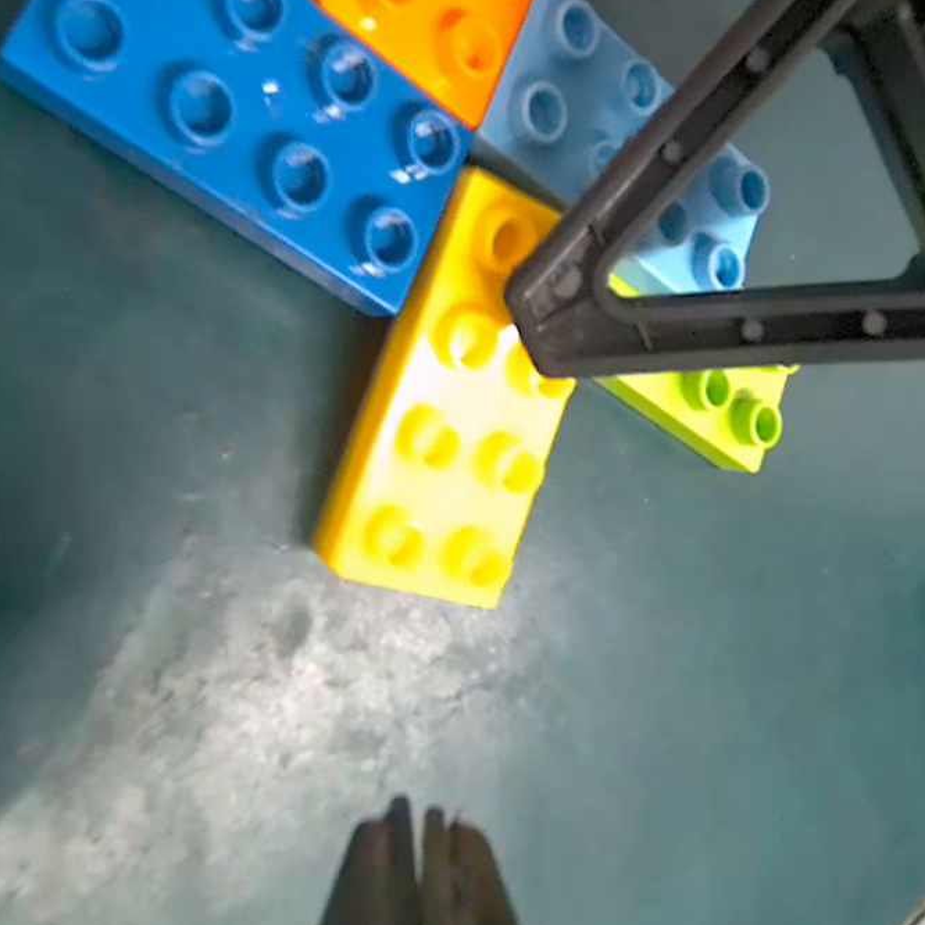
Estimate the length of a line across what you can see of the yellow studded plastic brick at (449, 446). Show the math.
Actual size ≈ 6.4 cm
Edge pixels: (400, 590), (534, 200)
Apparent size = sqrt((534 - 400)^2 + (590 - 200)^2) = 412 px
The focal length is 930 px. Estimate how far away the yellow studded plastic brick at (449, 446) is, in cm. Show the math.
Depth = focal length * actual size / apparent size = 930 * 6.4 / 412 = 14.4 cm
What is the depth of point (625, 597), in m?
0.188
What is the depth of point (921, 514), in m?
0.241
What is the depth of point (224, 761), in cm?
14.5
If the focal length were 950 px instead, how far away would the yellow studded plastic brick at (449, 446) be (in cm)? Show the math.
Depth = focal length * actual size / apparent size = 950 * 6.4 / 412 = 14.8 cm
